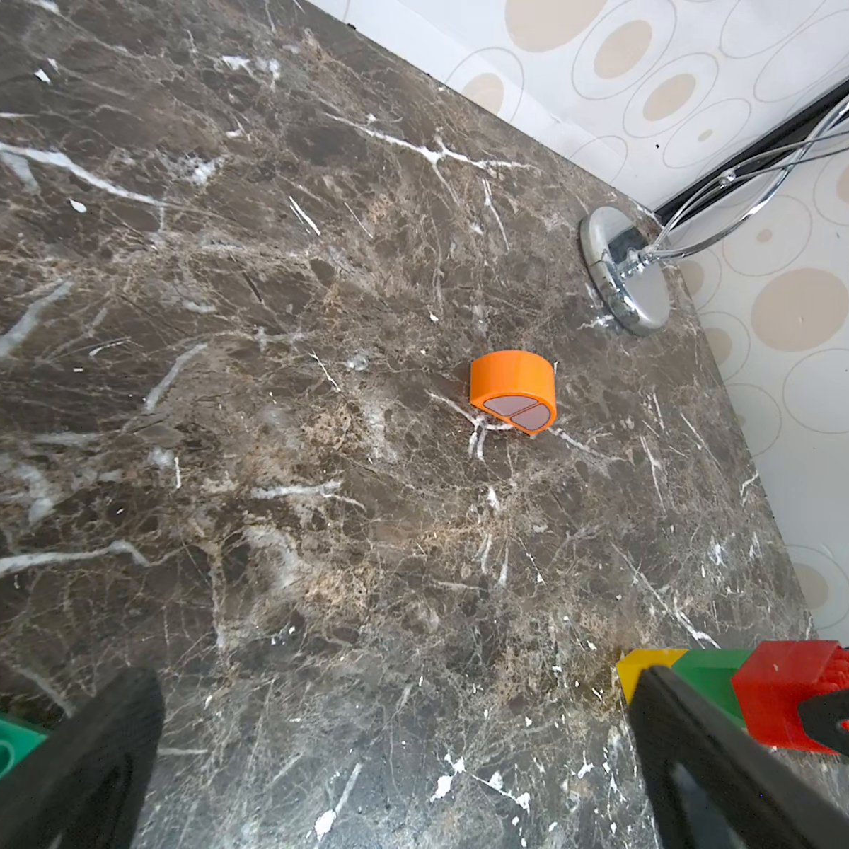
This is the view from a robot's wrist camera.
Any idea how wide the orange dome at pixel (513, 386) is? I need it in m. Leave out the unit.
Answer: 0.056
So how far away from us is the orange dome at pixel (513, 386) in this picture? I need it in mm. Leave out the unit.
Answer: 309
